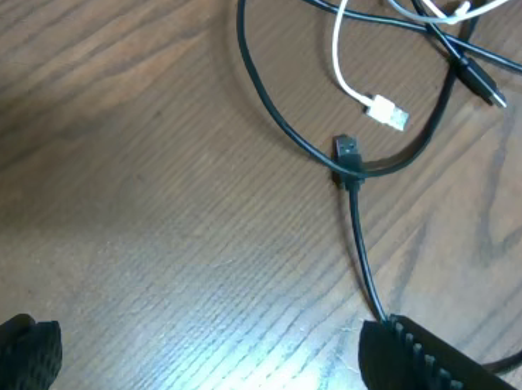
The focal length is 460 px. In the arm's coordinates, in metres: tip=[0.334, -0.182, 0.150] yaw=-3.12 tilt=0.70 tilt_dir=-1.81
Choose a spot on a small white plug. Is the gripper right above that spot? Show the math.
Small white plug: at (384, 110)
Spot straight below the gripper: (148, 303)
Offset right in the picture ~ 0.147 m
Offset up in the picture ~ 0.120 m
Picture right, in the arm's axes = (cos(yaw), sin(yaw)) = (cos(-3.12), sin(-3.12)) = (-1.000, -0.022)
Picture up, in the arm's axes = (-sin(yaw), cos(yaw)) = (0.022, -1.000)
Move = offset right * picture right + offset up * picture up = 0.147 * (-1.000, -0.022) + 0.120 * (0.022, -1.000) = (-0.144, -0.123) m
Goal = tip + move = (0.334, -0.182) + (-0.144, -0.123) = (0.190, -0.305) m
Distance to move = sqrt((-0.144)**2 + (-0.123)**2) = 0.189 m
Lined up (within 0.02 m)? 0.189 >= 0.02, so no
